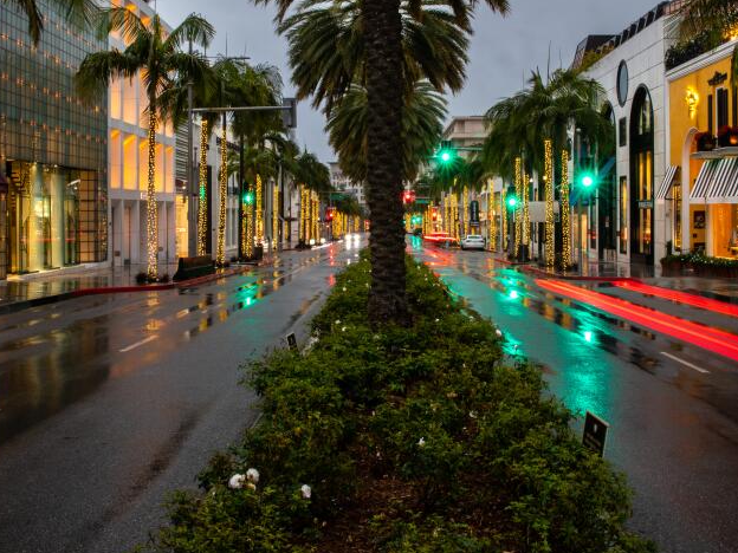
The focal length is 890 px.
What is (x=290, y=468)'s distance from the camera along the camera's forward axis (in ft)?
19.0

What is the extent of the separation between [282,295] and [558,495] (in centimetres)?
2564

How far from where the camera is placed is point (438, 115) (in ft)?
147

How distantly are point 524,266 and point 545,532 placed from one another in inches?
1885

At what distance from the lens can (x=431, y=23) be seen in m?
25.2

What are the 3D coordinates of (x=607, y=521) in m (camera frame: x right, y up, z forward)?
(1.30, -1.33, 5.01)

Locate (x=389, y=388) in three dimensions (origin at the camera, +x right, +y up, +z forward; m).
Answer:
(0.20, -1.08, 8.82)

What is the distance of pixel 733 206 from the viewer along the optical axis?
42.1 m

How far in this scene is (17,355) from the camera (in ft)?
54.2

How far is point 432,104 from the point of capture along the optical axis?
4424cm

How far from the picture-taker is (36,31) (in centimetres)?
2597

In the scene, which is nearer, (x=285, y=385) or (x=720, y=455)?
(x=285, y=385)

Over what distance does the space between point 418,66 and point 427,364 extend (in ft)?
59.8

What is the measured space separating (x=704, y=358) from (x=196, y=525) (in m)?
13.5

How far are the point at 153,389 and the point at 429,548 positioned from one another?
9188 mm

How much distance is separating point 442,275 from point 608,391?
27.6m

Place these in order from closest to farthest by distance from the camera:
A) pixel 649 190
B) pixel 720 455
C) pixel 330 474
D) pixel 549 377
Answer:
pixel 330 474 < pixel 720 455 < pixel 549 377 < pixel 649 190

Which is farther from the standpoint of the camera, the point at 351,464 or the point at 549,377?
the point at 549,377

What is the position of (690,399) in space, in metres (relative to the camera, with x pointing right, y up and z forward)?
(4.39, -1.67, 12.42)

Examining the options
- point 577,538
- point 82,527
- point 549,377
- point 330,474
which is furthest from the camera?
point 549,377

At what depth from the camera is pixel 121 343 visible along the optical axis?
18217 mm

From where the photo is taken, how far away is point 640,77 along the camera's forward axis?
5262 centimetres

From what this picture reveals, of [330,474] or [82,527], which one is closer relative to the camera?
[330,474]
